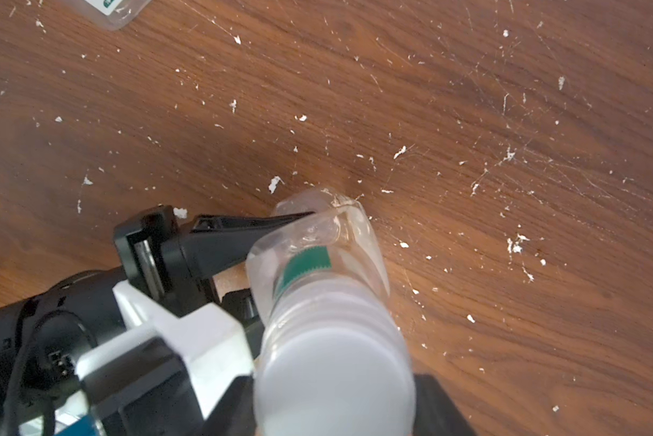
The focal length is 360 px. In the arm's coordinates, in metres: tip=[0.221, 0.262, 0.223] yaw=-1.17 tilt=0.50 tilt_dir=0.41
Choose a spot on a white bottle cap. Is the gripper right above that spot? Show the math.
White bottle cap: at (334, 382)
Where the gripper would land: (320, 395)
Error right in the picture ≈ 0.004 m
Error up in the picture ≈ 0.008 m
Picture right, in the arm's axes = (cos(yaw), sin(yaw)) = (cos(-1.17), sin(-1.17)) = (0.390, -0.921)
Picture up, in the arm's axes = (-sin(yaw), cos(yaw)) = (0.921, 0.390)
Move = error right × picture right + error up × picture up = 0.004 × (0.390, -0.921) + 0.008 × (0.921, 0.390) = (0.009, -0.001) m
New position = tip + move = (0.221, 0.262) + (0.009, -0.001) = (0.230, 0.261) m
Distance to move = √(0.009² + (-0.001)²) = 0.009 m
Lined up (within 0.02 m)? 0.009 < 0.02, so yes
